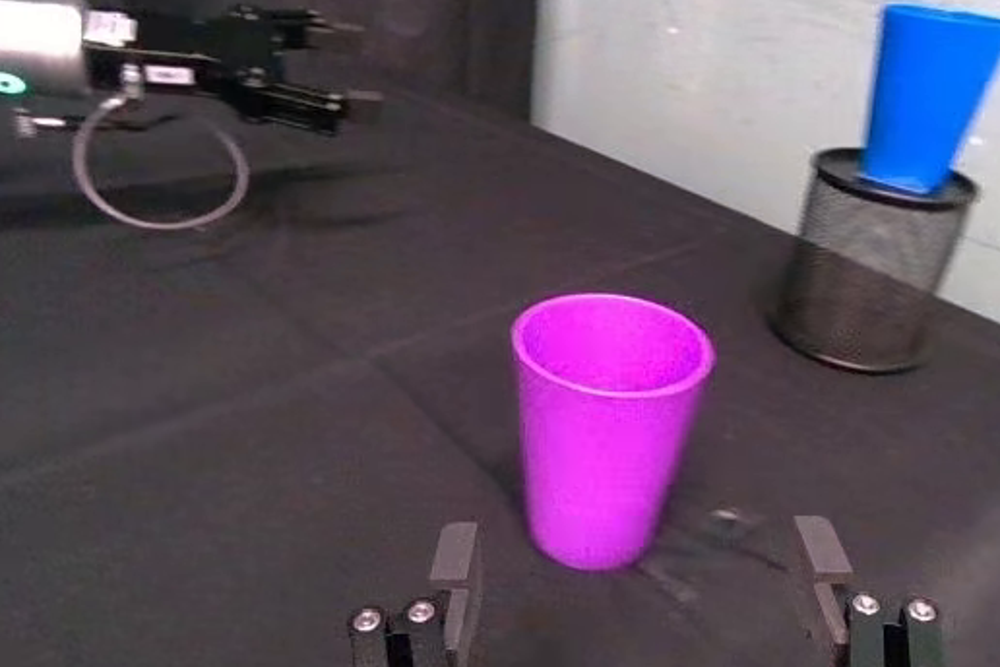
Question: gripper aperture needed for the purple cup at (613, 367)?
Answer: Approximately 5.3 cm

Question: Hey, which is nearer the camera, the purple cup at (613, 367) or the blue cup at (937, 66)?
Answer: The purple cup

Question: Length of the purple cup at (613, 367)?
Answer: Approximately 9.6 cm

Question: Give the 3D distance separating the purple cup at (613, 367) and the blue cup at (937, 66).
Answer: Approximately 21.7 cm

